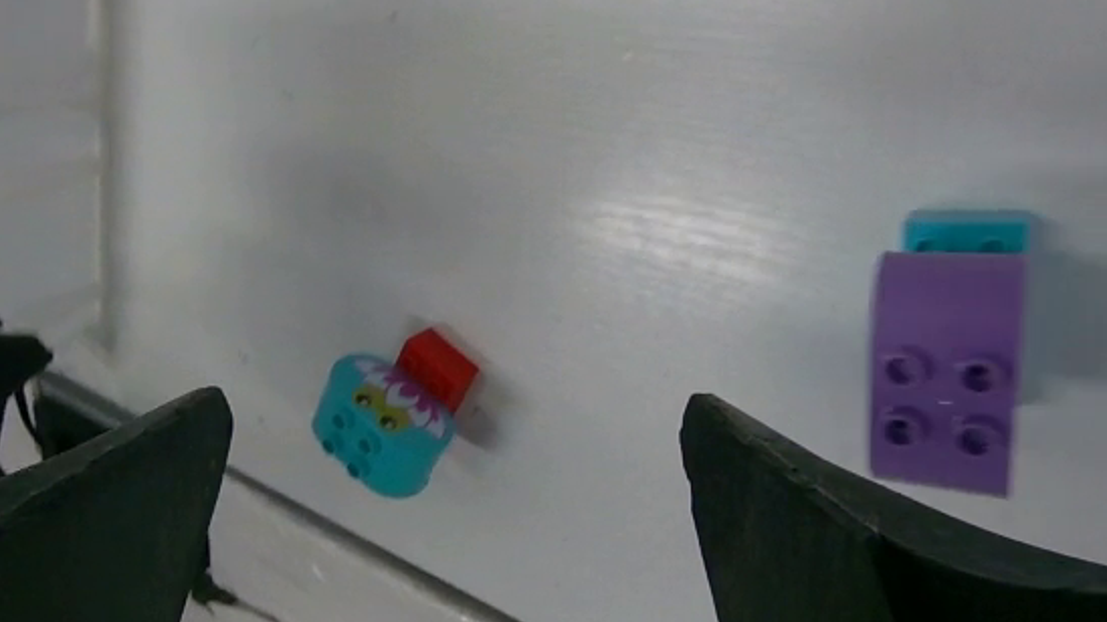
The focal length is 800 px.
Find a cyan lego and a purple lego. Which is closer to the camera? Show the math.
Cyan lego: pixel (376, 421), depth ~ 33.7 cm
Purple lego: pixel (946, 309), depth ~ 18.7 cm
Depths: 18.7 < 33.7
Closer: purple lego
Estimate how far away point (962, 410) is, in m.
0.186
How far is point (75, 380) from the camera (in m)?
0.589
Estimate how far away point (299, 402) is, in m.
0.447
